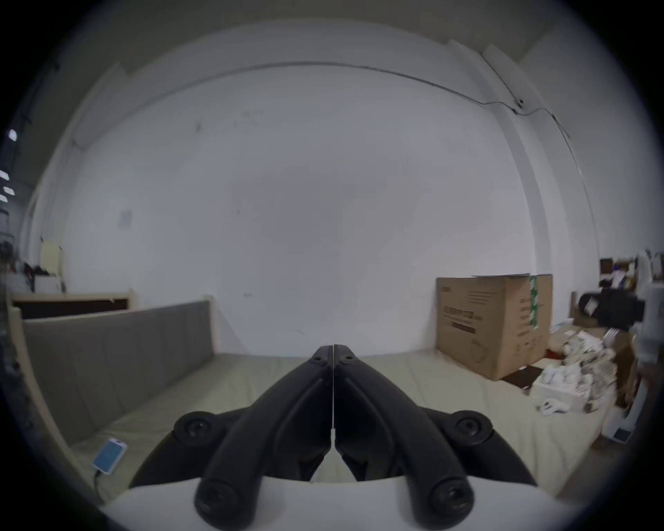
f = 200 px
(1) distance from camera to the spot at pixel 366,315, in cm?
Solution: Somewhere near 118.5 centimeters.
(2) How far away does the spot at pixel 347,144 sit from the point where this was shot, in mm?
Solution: Approximately 1266 millimeters.
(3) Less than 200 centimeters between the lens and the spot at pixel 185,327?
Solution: Yes.
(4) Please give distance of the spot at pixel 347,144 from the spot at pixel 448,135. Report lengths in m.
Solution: Close to 1.005 meters.
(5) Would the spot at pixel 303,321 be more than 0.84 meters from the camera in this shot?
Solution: Yes.
